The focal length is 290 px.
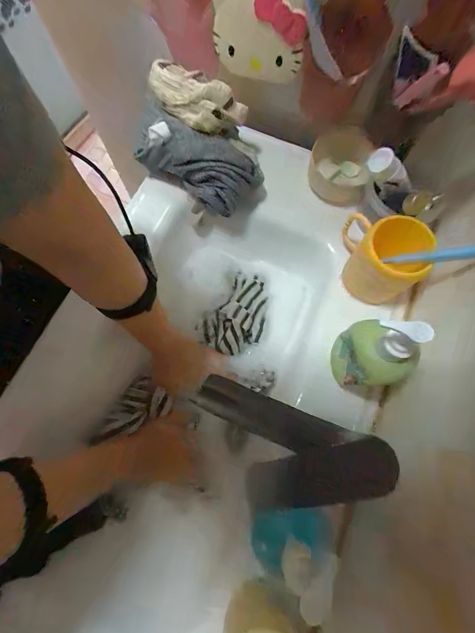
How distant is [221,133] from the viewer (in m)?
0.405

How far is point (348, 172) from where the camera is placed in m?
0.491

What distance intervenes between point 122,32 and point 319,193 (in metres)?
0.371

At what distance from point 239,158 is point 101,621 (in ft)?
2.041

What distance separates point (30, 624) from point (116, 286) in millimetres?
401

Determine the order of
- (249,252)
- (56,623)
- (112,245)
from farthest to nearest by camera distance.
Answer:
(249,252) → (56,623) → (112,245)

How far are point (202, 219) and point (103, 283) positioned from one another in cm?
24.4

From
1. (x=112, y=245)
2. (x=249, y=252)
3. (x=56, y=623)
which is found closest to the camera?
(x=112, y=245)

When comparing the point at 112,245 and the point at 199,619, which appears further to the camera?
the point at 199,619

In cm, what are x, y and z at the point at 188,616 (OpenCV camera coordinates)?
(-6.0, 36.8, 35.2)

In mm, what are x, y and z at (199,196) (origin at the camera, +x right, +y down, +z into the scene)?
(-62, -196, 468)

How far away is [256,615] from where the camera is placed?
1.142ft

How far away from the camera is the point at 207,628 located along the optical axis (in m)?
0.343

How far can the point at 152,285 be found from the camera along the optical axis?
12.92 inches

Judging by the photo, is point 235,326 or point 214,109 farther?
point 235,326

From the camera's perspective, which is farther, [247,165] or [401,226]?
[247,165]

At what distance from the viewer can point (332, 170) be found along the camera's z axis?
0.500 meters

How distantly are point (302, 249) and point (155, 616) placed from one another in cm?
54.9

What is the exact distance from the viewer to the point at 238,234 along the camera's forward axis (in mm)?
509

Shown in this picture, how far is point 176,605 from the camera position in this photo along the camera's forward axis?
14.15 inches

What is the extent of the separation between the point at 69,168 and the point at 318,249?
1.222 ft

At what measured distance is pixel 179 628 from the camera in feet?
1.131

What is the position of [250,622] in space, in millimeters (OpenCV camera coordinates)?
(16, 368, 344)
